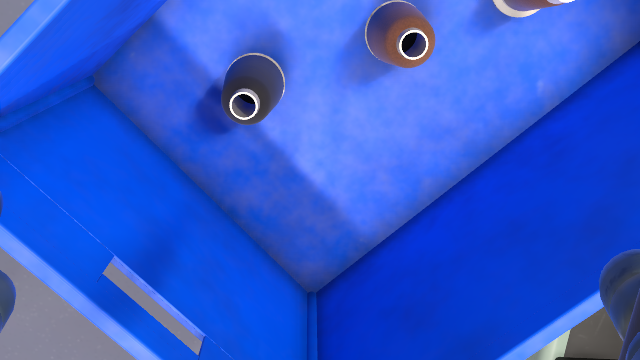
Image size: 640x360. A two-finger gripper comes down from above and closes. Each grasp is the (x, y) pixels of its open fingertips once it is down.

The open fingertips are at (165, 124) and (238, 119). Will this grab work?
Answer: No

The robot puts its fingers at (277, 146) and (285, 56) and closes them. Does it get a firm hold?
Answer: No

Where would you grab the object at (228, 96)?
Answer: [[216, 75], [282, 109]]

